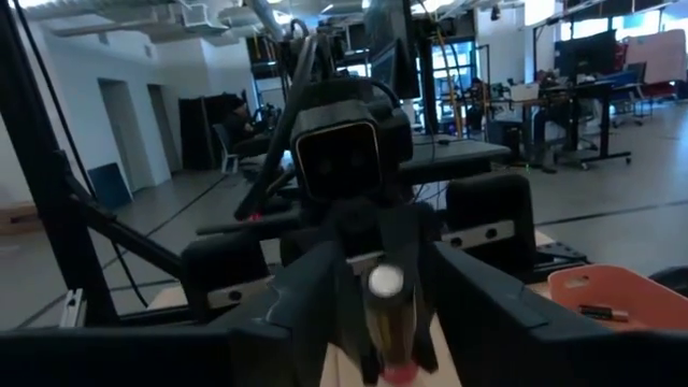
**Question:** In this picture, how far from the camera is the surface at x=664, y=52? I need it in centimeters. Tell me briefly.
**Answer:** Relative to the camera, the surface at x=664, y=52 sits at a depth of 441.6 centimeters.

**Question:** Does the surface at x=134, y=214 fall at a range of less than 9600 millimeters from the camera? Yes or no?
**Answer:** Yes

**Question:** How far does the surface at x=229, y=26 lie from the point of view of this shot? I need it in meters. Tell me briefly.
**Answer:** The camera sees the surface at x=229, y=26 at a depth of 4.943 meters.

